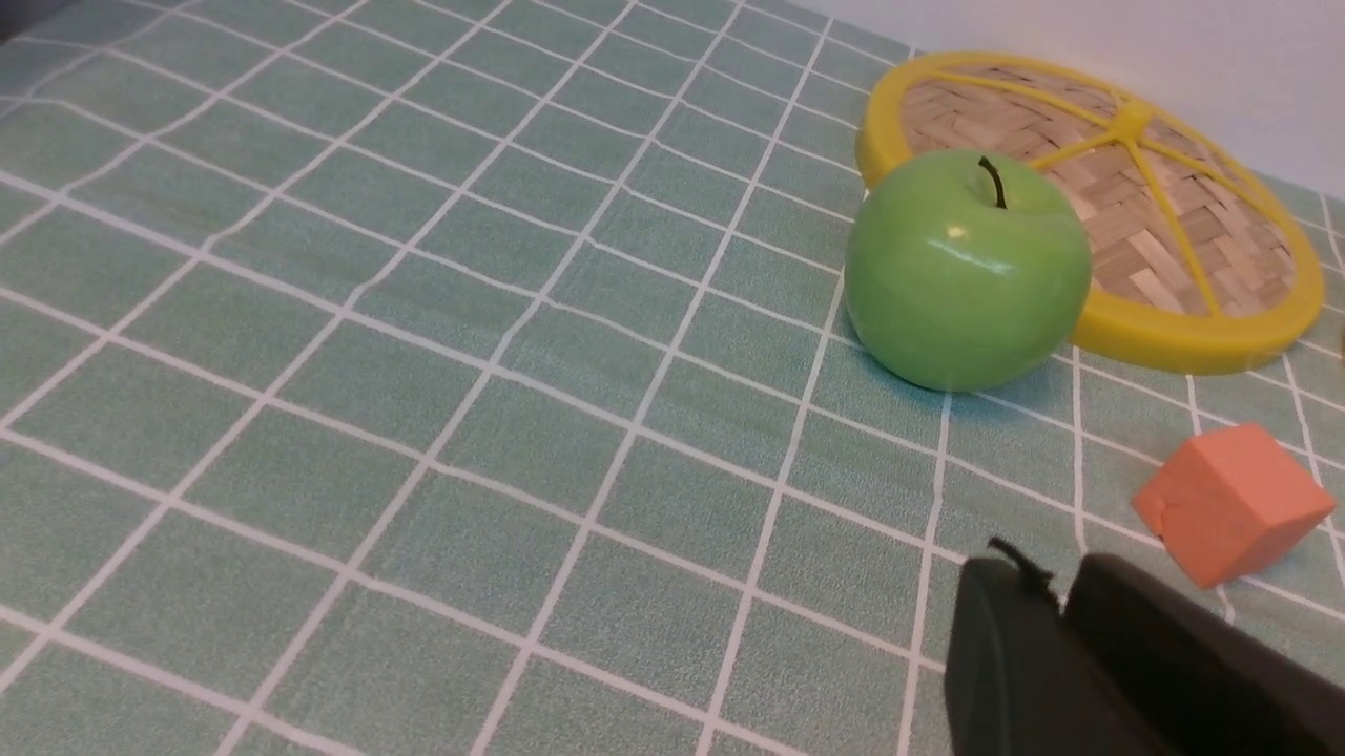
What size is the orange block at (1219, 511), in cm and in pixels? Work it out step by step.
True span ≈ 4.8 cm
Endpoints: (1171, 556), (1286, 451)
Span in the image = √((1286 - 1171)² + (556 - 451)²) = 156 px
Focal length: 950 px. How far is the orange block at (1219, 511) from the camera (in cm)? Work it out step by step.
Distance from the camera = focal length · true span / span in the image = 950 · 4.8 / 156 = 29.2 cm
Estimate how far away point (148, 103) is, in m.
0.332
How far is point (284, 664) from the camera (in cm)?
21.1
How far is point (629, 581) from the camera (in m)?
0.248
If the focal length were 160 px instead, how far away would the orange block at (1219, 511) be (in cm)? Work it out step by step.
Distance from the camera = focal length · true span / span in the image = 160 · 4.8 / 156 = 4.9 cm
